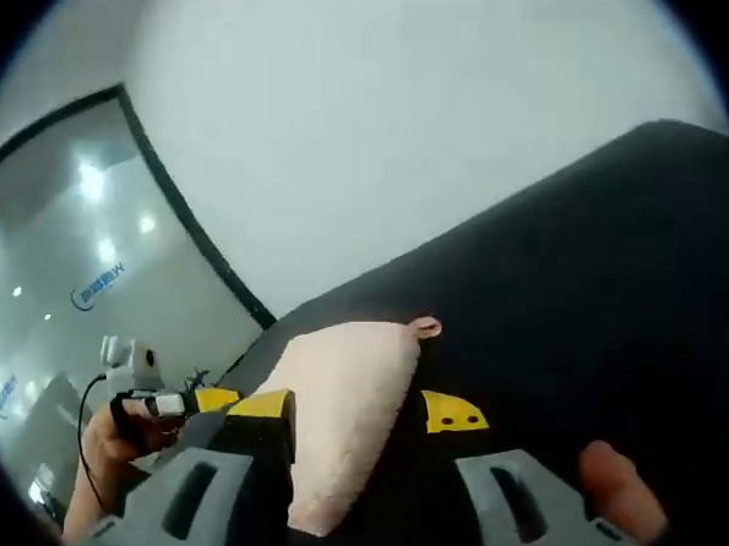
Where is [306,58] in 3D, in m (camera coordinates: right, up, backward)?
(-0.116, 0.442, -0.385)

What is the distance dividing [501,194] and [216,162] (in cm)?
75.8

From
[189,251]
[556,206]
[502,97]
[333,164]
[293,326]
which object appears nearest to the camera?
[556,206]

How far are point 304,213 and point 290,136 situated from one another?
0.20 m

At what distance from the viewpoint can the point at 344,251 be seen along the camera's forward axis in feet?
2.07

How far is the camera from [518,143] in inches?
13.41

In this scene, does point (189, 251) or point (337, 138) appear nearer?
point (337, 138)

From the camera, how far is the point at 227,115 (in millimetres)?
533

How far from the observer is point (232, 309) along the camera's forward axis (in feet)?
2.97

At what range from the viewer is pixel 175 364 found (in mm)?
666

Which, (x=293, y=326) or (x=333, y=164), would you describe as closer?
(x=333, y=164)

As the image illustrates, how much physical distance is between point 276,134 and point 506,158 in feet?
1.61

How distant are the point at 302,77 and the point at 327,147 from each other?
173mm

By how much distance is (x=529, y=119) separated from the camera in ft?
1.00

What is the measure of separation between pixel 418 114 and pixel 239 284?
848mm

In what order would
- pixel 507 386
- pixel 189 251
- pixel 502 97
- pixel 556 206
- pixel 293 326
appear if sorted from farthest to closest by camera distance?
pixel 189 251
pixel 293 326
pixel 502 97
pixel 556 206
pixel 507 386

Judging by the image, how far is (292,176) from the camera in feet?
1.86

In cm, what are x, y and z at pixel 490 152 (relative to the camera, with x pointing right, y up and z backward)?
(21.7, 20.7, -37.2)

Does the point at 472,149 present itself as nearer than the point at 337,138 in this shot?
Yes

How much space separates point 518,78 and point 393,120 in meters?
0.24

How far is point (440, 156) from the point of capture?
41.7 cm

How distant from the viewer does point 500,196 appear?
0.41m

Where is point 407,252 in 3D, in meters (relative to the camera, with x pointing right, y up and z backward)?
(0.090, 0.043, -0.539)
